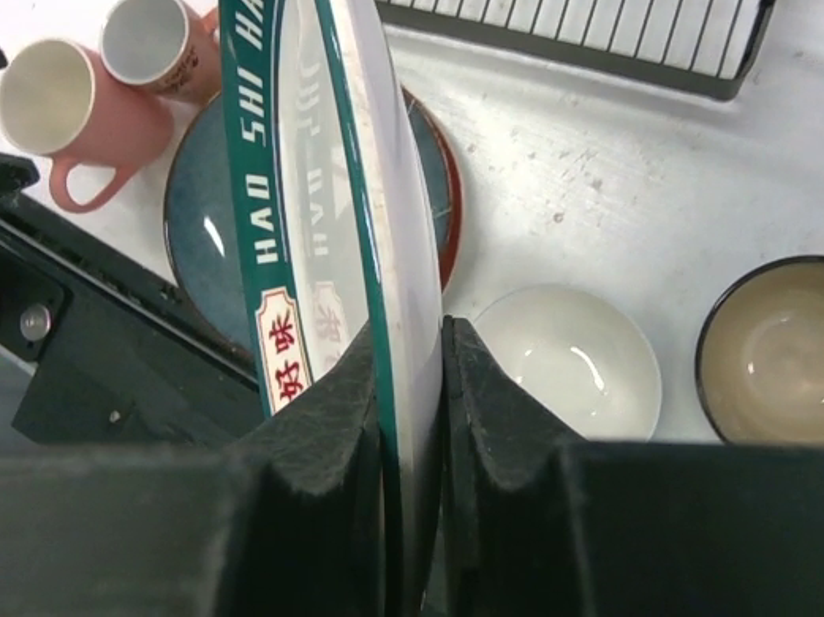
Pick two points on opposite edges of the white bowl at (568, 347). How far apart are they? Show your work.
Physical size: about 10.8 cm
Opposite edges: (507, 296), (657, 420)
Size in pixels = sqrt((657 - 507)^2 + (420 - 296)^2) = 195 px
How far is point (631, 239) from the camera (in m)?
0.455
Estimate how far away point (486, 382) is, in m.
0.100
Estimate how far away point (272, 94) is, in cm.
23.1
